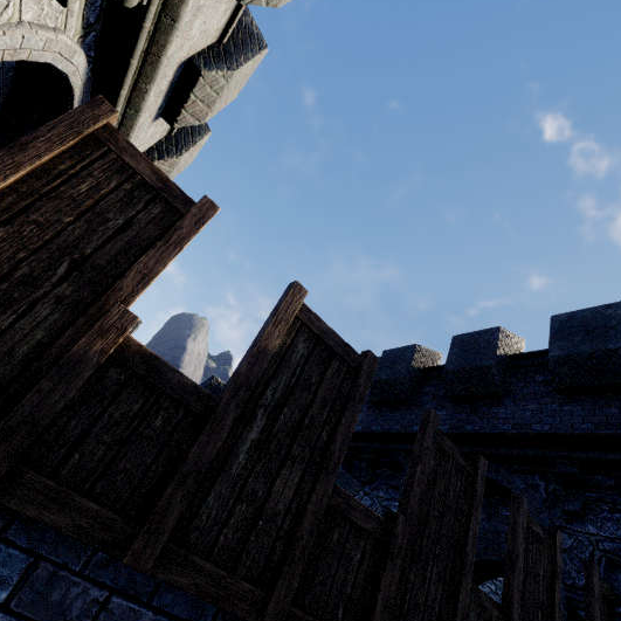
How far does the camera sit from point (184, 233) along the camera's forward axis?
274 centimetres

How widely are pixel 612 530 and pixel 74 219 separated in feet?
27.7

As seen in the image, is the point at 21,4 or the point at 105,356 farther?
the point at 21,4

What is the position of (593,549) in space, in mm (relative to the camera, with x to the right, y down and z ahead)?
(4572, 3848, 6087)

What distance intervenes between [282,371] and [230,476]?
84 centimetres

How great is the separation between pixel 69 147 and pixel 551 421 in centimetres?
867

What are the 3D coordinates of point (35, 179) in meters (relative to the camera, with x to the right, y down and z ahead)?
(-1.67, -0.80, 2.28)

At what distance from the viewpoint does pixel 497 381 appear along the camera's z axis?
336 inches

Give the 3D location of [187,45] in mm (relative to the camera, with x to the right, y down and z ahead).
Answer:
(-1673, -3621, 5035)

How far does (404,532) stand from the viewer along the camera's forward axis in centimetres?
330

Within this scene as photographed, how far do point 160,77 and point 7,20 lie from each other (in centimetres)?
228

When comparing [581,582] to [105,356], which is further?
[581,582]

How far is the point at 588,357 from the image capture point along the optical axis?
23.6 feet

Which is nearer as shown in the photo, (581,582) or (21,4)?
(21,4)

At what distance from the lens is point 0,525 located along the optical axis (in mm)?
2020

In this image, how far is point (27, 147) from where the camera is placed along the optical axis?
88.6 inches

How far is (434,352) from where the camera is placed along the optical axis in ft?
38.3

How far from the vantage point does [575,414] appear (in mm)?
7142

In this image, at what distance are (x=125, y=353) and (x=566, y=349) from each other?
27.2 ft

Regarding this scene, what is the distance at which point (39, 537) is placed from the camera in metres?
2.10

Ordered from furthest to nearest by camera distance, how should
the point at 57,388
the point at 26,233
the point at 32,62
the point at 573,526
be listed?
the point at 573,526
the point at 32,62
the point at 26,233
the point at 57,388

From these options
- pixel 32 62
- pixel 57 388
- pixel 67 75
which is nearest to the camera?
pixel 57 388

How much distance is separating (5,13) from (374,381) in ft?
34.9
